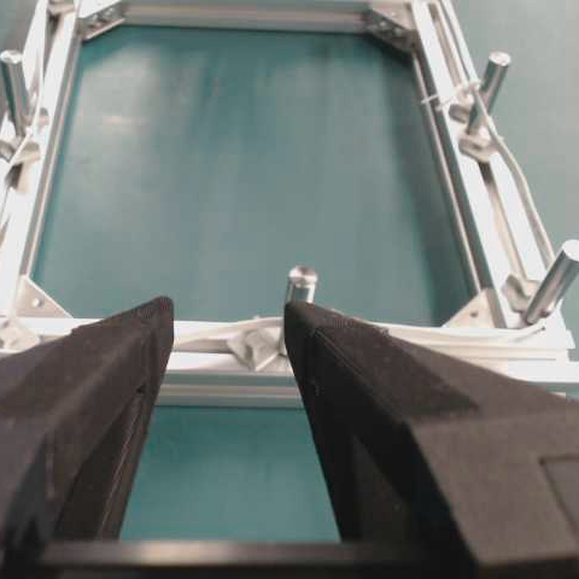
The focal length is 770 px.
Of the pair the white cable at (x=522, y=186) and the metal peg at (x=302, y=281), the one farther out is the white cable.
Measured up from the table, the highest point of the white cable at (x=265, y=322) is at 3.1 cm.
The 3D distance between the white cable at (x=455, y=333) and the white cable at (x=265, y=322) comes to 9.2 cm.
